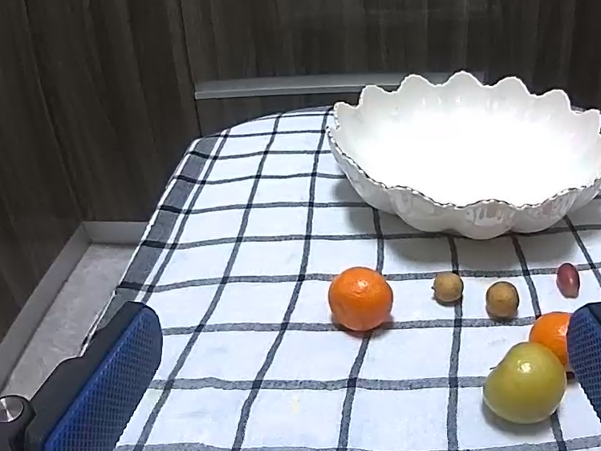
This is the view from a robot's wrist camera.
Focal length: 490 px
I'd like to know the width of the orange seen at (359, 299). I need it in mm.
around 43 millimetres
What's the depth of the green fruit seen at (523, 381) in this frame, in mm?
around 235 millimetres
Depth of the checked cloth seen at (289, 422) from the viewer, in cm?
around 26.0 centimetres
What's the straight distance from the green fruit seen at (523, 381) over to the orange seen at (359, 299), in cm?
around 12.0 centimetres
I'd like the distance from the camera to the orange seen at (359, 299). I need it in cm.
around 31.3 centimetres
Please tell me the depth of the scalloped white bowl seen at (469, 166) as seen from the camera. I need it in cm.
around 52.3 centimetres
